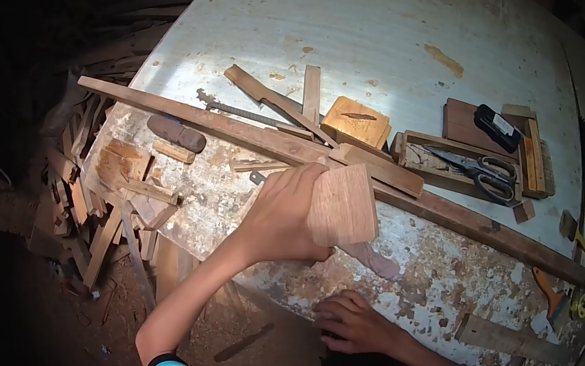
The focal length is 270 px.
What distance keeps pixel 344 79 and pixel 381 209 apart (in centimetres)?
28.1

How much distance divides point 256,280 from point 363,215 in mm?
246

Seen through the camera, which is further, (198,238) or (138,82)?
(138,82)

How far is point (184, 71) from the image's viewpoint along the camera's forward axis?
62.2 centimetres

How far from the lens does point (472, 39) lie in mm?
544

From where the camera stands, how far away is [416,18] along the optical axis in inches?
22.43

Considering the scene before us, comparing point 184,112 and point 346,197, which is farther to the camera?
point 184,112

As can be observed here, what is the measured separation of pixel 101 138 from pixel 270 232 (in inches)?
24.27

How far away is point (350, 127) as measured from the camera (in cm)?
45.1

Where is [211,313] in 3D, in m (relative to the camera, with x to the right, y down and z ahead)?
(-0.407, 0.675, 1.221)

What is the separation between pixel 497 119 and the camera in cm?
39.7

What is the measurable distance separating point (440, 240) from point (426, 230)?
0.035 meters

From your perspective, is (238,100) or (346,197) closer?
(346,197)

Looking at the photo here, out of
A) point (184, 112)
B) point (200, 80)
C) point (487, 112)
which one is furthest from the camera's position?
point (200, 80)

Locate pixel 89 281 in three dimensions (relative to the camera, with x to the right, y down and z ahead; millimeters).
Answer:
(-1262, 635, 1244)

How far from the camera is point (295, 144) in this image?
459 mm

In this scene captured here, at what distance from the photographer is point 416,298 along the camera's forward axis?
0.394 meters

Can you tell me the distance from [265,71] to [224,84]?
100 millimetres

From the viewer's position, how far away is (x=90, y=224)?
1487 mm

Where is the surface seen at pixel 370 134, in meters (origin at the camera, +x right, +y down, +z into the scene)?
(0.134, -0.082, 0.440)

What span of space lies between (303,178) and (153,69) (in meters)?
0.634

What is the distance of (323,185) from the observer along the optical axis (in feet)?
1.053

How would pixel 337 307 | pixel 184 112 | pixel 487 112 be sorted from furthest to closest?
1. pixel 184 112
2. pixel 487 112
3. pixel 337 307
